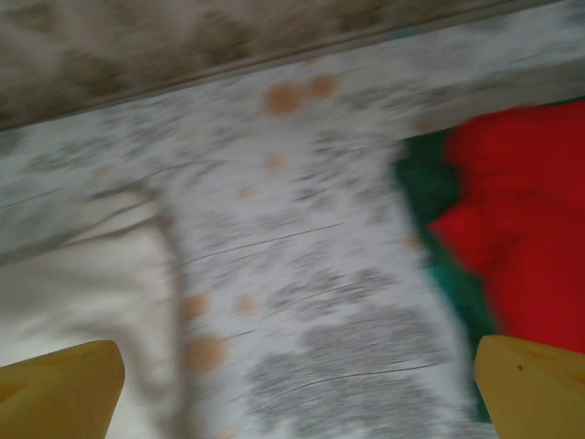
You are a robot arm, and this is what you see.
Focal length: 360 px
how far is pixel (111, 85) from pixel (264, 18) in real life
(A) 26.4 centimeters
(B) 18.2 centimeters
B
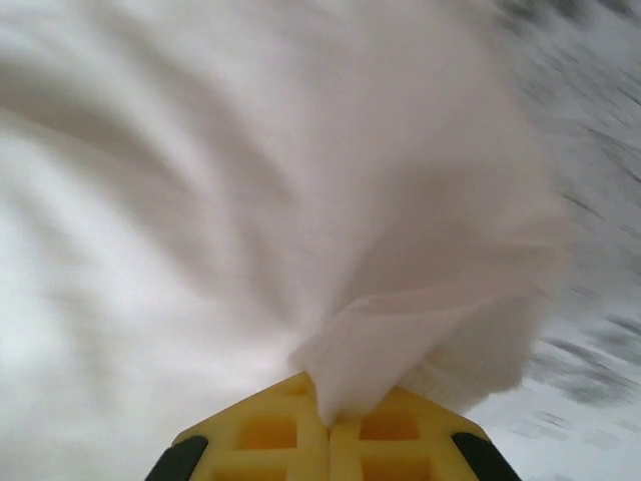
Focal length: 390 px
how far is pixel (39, 355) from pixel (150, 152) in real life
(A) 10.5 centimeters
(B) 15.0 centimeters
A
